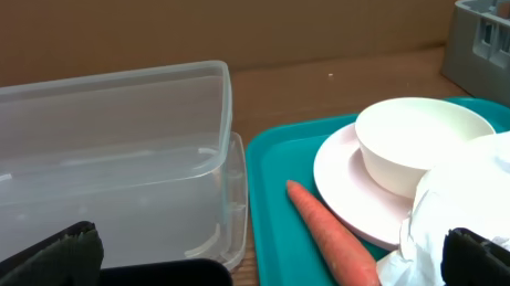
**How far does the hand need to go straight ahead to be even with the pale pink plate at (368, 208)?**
About 6.7 inches, forward only.

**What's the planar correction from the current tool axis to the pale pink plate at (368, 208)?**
You'd move 3.2 inches to the right and 5.3 inches down.

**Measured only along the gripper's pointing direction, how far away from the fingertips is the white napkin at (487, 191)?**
About 5.0 inches.

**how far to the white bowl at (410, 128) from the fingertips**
Estimated at 10.7 inches.

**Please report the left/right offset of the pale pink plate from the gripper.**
Looks like 3.2 inches to the right.

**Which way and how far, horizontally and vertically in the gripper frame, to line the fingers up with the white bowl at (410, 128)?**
Aligning the claw with the white bowl at (410, 128) in the gripper's own frame takes 5.1 inches to the right and 3.4 inches down.

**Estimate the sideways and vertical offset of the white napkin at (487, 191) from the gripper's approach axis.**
The alignment correction needed for the white napkin at (487, 191) in the gripper frame is 5.9 inches to the right and 3.3 inches down.

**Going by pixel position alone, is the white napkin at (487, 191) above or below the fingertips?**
In the image, the white napkin at (487, 191) is above the fingertips.

